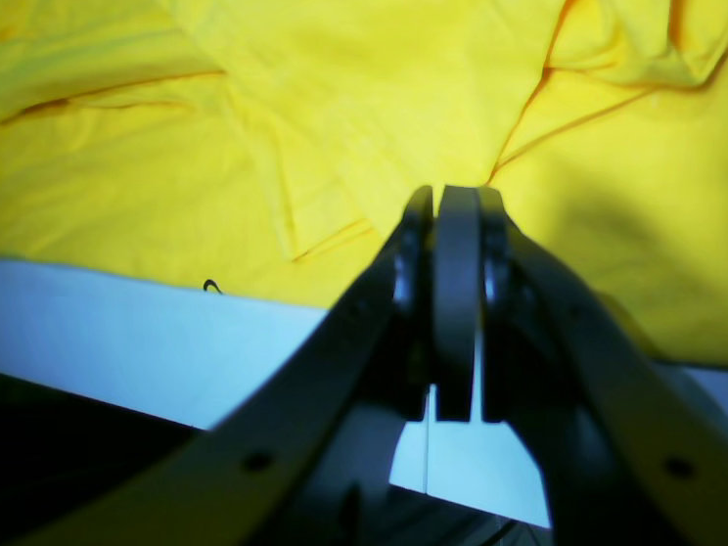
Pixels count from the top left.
Are the camera and pixel (637, 280) separated by more than 400 mm? Reply YES or NO.
NO
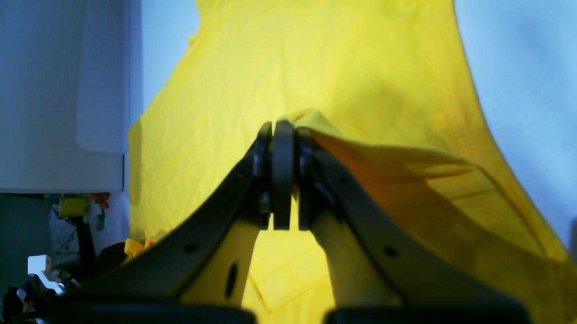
Are the camera and pixel (480, 187) separated by more than 250 mm? Reply YES or NO.
NO
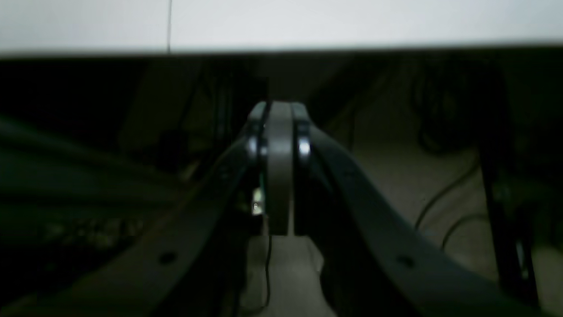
Are the camera and pixel (232, 38) separated by more than 300 mm? Reply YES or NO.
NO
